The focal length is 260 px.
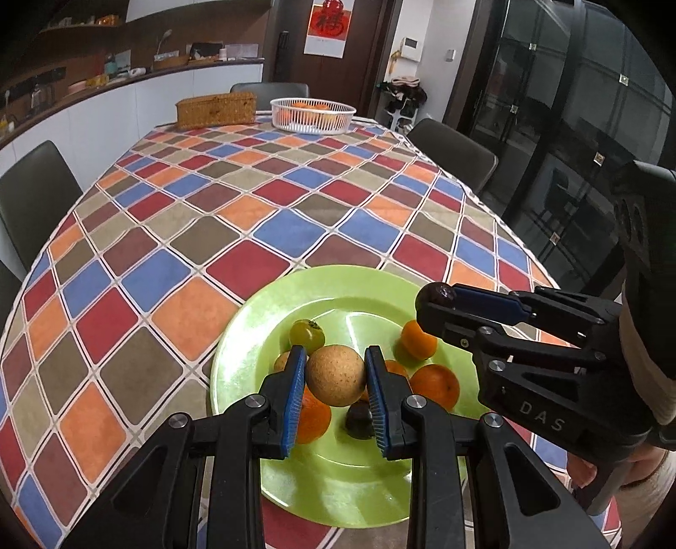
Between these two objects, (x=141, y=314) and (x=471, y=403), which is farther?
(x=141, y=314)

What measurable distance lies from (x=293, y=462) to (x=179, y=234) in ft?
0.920

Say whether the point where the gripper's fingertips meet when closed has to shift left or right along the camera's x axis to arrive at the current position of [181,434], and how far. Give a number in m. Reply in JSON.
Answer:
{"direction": "left", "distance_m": 0.045}

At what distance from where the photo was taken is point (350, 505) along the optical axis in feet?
0.385

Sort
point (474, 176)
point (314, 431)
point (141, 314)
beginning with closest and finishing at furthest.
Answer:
point (314, 431), point (141, 314), point (474, 176)

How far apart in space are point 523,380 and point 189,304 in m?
0.250

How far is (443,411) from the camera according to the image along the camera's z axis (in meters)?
0.071

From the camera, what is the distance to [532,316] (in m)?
0.129

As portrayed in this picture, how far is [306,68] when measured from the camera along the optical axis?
157.0 centimetres

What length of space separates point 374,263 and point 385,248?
3.6cm

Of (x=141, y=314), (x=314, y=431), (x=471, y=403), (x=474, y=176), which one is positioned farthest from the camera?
(x=474, y=176)

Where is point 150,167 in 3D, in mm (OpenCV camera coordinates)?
(-393, -254, 406)

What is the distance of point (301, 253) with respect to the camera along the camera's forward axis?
11.27 inches

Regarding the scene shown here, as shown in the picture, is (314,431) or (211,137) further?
(211,137)

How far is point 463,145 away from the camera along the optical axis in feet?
1.885

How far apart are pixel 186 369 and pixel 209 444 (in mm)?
140

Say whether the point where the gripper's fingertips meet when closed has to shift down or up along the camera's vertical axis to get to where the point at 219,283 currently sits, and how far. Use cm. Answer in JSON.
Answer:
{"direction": "up", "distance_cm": 3.9}

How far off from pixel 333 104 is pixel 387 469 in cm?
94.5

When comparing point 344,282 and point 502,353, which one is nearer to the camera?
point 502,353

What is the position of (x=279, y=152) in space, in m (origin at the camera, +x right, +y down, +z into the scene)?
(-0.120, -0.289, 0.495)

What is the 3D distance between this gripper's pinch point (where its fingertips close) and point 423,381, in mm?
78

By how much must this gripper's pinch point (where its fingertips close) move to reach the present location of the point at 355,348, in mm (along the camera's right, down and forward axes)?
(17, 16, 80)

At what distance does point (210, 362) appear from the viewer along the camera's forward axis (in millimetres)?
184

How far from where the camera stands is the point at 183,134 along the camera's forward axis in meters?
0.566

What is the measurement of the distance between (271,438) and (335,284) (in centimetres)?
18.1

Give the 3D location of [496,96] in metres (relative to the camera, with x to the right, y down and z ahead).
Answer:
(1.046, -1.243, 1.096)

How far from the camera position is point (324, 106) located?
0.710 m
